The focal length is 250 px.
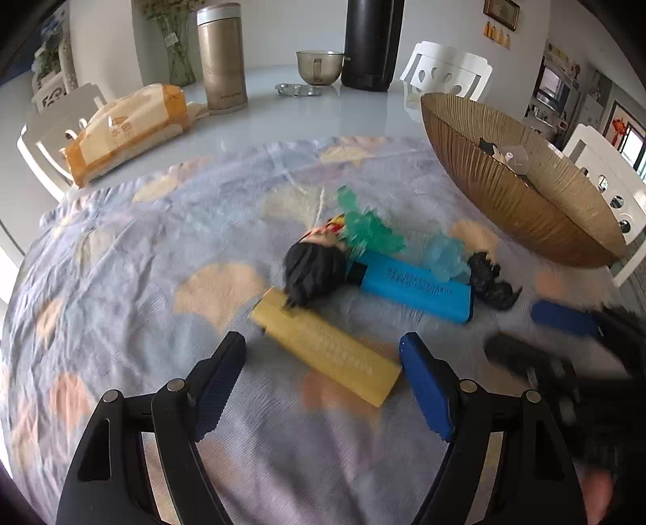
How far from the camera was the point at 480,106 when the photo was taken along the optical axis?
8.88 inches

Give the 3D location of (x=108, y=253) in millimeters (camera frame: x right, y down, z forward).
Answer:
(-171, -13, 147)

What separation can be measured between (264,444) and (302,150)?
24.3 cm

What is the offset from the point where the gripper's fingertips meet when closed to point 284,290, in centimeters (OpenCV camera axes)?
(-1.7, -2.4, -0.8)

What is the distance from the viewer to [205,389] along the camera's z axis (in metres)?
0.072

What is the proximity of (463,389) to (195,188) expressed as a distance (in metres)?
0.231

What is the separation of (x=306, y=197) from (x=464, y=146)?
12.3cm

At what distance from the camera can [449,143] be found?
14.2 centimetres

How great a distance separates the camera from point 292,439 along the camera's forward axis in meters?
0.094

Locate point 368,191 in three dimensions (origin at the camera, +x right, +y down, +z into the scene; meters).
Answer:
(0.040, -0.064, 0.195)

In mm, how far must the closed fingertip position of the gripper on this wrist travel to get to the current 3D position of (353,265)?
42

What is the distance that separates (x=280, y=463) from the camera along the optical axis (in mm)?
86

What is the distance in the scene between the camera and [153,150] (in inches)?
9.89

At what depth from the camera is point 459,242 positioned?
0.141 m

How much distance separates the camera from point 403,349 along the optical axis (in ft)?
0.367

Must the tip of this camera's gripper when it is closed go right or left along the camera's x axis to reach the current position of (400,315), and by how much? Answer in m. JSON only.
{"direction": "right", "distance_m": 0.046}

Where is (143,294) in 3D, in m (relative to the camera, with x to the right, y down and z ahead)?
(-0.114, 0.016, 0.131)

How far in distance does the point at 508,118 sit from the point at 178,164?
425 millimetres

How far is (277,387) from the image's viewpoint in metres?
0.108

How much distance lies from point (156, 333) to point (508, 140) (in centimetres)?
42.5

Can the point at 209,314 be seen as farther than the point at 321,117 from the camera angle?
No

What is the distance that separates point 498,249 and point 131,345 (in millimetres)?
272

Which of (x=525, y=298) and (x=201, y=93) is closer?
(x=525, y=298)

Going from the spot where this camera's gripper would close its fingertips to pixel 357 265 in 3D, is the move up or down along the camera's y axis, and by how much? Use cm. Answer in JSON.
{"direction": "up", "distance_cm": 3.7}

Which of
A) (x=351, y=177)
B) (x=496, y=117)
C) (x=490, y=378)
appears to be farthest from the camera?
(x=496, y=117)

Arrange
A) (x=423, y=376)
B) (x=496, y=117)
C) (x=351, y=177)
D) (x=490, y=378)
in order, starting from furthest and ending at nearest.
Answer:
(x=496, y=117) → (x=351, y=177) → (x=490, y=378) → (x=423, y=376)

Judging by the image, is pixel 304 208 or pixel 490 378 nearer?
pixel 490 378
